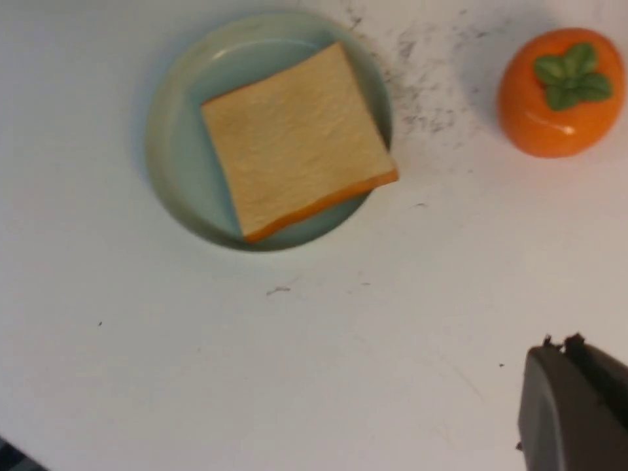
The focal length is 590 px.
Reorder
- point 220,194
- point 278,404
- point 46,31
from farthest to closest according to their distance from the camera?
1. point 46,31
2. point 220,194
3. point 278,404

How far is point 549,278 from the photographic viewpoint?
1.351 feet

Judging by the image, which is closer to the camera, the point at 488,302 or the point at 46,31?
the point at 488,302

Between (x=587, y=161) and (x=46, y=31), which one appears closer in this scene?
(x=587, y=161)

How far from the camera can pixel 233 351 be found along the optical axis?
422mm

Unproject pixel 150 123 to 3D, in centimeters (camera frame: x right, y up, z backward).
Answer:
(-12.3, 8.4, -45.4)

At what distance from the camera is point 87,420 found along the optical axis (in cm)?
42.0

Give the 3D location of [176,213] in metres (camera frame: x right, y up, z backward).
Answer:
(-0.101, 0.016, -0.437)

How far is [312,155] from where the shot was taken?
1.377ft

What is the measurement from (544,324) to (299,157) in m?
0.206

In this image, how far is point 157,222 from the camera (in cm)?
45.4

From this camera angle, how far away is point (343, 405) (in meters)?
0.404

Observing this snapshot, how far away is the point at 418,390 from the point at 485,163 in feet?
0.566

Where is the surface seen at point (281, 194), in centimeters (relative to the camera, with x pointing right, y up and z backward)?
(-2.3, 2.9, -41.4)

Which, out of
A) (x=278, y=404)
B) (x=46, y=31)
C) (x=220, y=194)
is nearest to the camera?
(x=278, y=404)

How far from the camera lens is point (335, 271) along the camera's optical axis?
429mm

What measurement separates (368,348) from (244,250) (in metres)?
0.114

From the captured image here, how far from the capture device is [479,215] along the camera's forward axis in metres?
0.429

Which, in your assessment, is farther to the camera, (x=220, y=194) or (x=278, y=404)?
(x=220, y=194)

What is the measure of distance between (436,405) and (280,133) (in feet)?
0.719

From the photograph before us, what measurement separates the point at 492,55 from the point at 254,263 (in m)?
0.244

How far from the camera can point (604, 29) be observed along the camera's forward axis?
0.456 meters

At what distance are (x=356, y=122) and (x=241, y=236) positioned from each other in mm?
118
